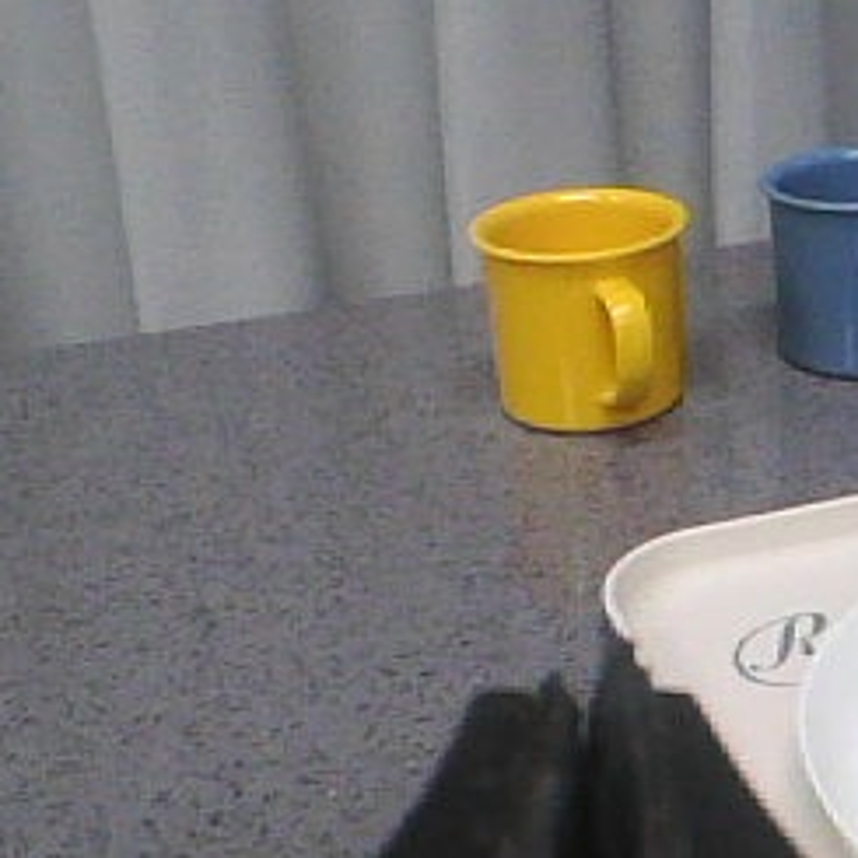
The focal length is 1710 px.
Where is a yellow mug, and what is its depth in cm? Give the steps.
Location: (583, 257)
Edge pixels: (492, 308), (684, 308)
Span in pixels = 684 - 492 = 192 px
Physical span ≈ 6.8 cm
Depth = focal length × physical span / span in pixels = 1710 × 6.8 / 192 = 60.6 cm
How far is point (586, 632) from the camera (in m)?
0.48
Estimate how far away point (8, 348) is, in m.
0.75
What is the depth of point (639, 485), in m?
0.57
